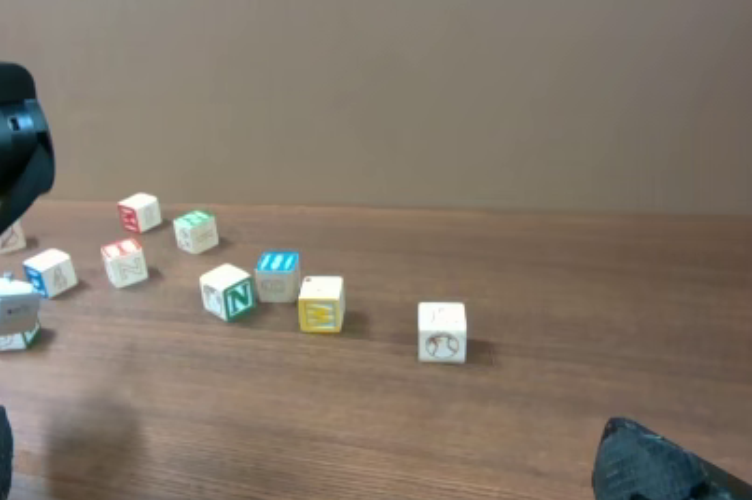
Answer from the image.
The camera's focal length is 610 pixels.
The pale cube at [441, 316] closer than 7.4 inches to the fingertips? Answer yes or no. No.
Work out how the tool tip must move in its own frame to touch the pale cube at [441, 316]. Right by 3.5 inches, then down by 5.9 inches, then forward by 10.5 inches.
